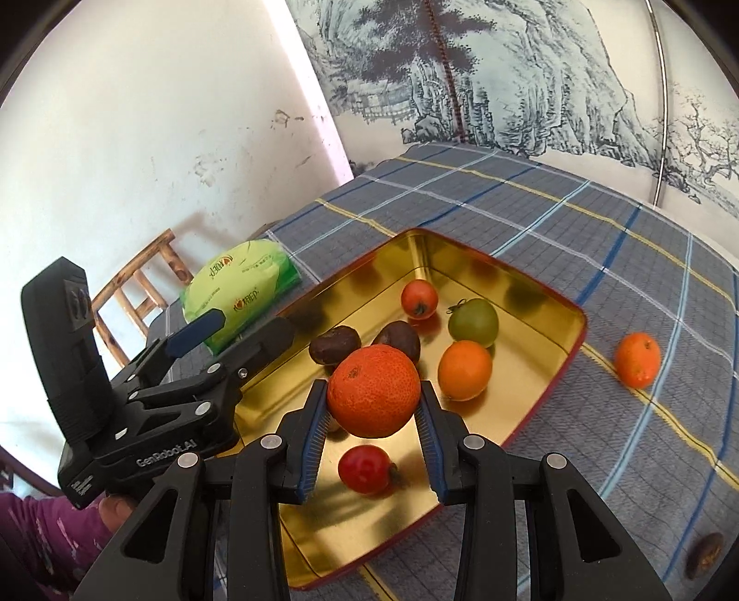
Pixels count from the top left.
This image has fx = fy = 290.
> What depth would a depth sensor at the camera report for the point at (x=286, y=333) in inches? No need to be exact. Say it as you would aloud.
six inches
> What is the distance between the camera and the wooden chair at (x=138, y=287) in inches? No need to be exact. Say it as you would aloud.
twenty-six inches
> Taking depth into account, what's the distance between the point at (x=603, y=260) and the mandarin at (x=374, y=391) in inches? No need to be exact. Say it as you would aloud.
eleven inches
